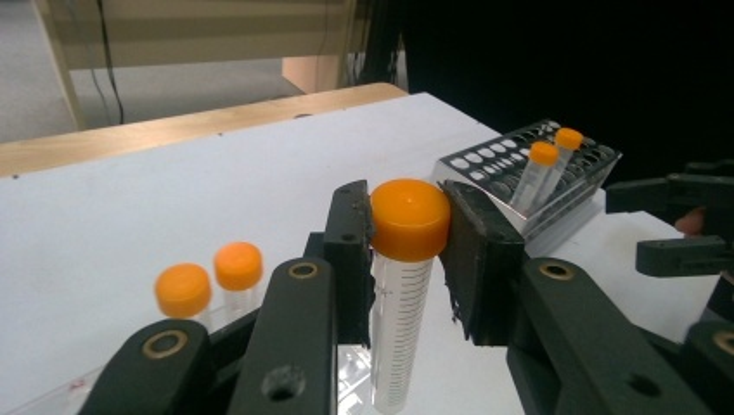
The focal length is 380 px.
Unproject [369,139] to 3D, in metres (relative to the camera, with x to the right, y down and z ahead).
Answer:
(0.004, -0.096, 0.526)

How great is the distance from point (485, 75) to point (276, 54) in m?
0.928

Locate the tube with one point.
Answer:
[399, 322]

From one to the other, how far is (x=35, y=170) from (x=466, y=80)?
126.5cm

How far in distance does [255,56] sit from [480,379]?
5.430ft

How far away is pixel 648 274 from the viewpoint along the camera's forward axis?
22.6cm

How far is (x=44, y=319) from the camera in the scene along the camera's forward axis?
0.253m

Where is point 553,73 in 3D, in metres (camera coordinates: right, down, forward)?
(0.540, -0.389, 1.082)

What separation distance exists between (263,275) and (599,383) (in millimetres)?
293

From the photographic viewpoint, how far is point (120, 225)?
328 millimetres

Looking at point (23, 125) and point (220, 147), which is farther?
point (23, 125)

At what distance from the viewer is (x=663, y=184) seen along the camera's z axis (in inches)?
10.53

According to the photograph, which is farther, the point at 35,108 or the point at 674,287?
the point at 35,108

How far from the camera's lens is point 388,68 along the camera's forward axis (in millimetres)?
1634

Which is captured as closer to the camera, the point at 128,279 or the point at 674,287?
the point at 128,279

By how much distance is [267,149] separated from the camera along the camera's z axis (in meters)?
0.462

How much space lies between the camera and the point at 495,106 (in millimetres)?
1276

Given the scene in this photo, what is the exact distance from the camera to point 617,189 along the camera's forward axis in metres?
0.280
